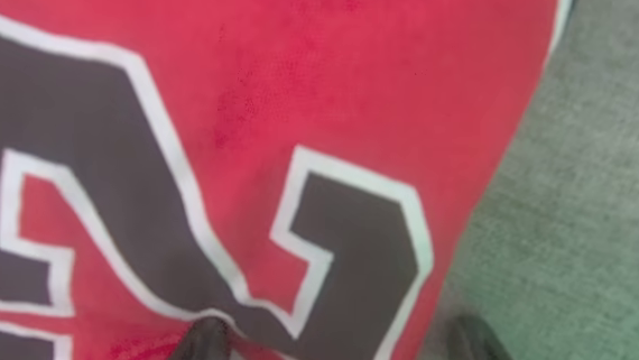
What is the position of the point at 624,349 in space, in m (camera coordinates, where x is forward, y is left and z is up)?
(0.086, -0.050, -0.027)

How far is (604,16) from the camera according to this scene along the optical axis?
0.295 feet

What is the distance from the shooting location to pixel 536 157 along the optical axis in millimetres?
91

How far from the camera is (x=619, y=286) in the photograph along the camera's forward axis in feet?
0.28

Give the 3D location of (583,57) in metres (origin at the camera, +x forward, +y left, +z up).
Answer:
(0.090, -0.042, 0.019)

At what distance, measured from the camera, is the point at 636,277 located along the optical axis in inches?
3.40

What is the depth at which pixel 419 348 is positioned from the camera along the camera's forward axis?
93 millimetres

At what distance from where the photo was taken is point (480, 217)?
9.2cm

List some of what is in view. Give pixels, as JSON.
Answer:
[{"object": "garment", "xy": [57, 61]}]

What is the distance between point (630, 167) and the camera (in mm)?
87

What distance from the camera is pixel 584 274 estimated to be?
88 millimetres
